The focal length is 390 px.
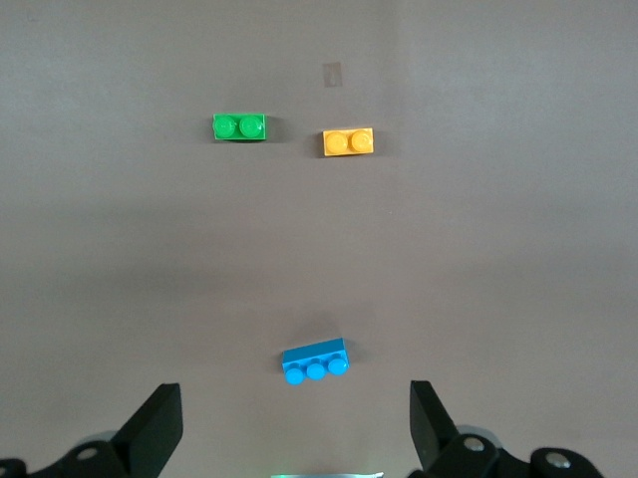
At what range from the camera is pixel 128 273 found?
0.558 metres

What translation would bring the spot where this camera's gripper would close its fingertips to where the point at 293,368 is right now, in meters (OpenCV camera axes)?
(-0.031, 0.119, 0.393)

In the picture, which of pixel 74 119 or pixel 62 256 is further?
pixel 62 256

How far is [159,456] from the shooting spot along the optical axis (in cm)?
13.3

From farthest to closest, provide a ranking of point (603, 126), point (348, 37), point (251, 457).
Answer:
point (251, 457) > point (603, 126) > point (348, 37)

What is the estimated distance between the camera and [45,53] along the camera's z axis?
1.587ft

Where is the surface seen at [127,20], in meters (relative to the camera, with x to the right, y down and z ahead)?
(-0.244, -0.279, 0.479)

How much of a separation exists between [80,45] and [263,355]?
19.26 inches

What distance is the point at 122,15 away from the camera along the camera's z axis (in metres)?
0.478

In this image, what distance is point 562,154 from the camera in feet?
1.786

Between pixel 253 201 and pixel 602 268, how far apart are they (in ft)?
1.767

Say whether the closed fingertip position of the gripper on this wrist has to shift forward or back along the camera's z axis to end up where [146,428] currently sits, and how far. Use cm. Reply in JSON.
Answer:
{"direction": "back", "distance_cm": 4.5}

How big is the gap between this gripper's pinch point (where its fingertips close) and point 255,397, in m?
0.499

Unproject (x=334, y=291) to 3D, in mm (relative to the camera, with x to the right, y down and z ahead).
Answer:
(19, 72, 579)

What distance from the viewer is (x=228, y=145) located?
52.2 cm

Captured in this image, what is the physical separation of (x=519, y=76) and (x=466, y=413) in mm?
528

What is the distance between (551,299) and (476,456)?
593mm

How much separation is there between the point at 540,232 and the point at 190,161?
1.690 ft

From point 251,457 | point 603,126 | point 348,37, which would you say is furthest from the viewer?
point 251,457

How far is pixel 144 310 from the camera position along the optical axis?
1.880 ft

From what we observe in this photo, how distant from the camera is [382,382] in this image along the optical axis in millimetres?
621

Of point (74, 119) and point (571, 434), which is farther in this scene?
point (571, 434)

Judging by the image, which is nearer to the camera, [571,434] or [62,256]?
[62,256]

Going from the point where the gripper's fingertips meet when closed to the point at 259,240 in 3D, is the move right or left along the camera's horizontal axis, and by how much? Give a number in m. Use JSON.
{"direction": "left", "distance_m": 0.079}

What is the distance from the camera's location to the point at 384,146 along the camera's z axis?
53.2cm

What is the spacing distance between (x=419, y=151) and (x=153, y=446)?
1.614 ft

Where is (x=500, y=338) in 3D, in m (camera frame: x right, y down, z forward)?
(0.285, 0.151, 0.611)
